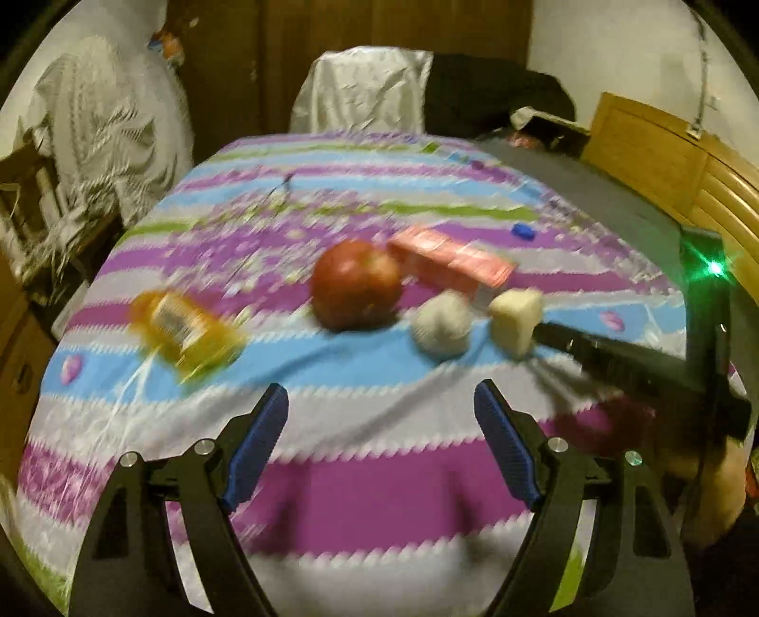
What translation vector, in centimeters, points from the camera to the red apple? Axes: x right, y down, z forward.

(-1.9, -2.0, 22.7)

